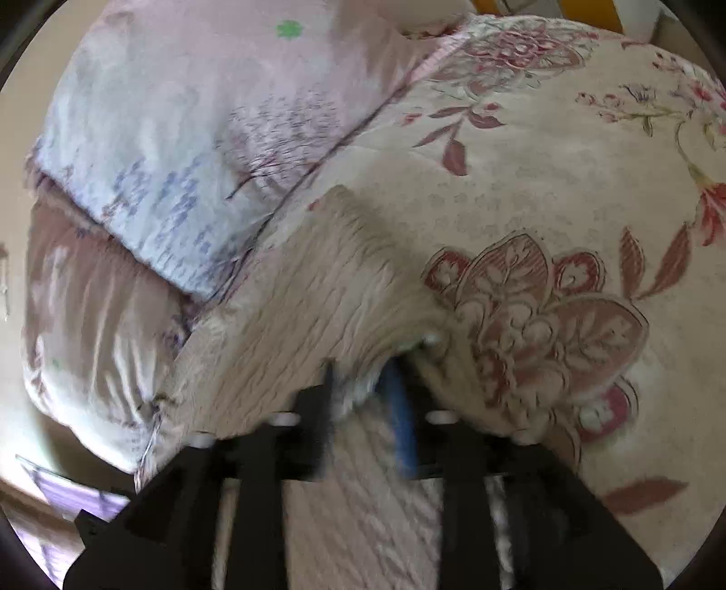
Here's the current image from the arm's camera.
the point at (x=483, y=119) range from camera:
0.133m.
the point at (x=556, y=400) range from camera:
0.064m.
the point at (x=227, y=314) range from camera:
0.247m.
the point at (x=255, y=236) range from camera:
0.292m.
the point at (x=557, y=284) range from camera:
0.076m.
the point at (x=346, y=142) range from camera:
0.248m.
